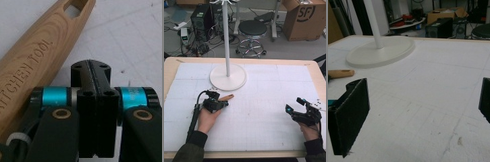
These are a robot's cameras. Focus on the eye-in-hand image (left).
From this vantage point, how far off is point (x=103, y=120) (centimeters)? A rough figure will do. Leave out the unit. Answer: 8
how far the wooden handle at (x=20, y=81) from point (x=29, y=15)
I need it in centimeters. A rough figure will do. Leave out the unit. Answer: 5
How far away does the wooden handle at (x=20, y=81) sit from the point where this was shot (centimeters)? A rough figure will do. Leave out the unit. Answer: 8
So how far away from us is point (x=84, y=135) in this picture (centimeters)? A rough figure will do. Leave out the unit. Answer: 8
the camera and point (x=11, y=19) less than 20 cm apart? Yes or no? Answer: yes
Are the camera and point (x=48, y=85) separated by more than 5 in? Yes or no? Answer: no
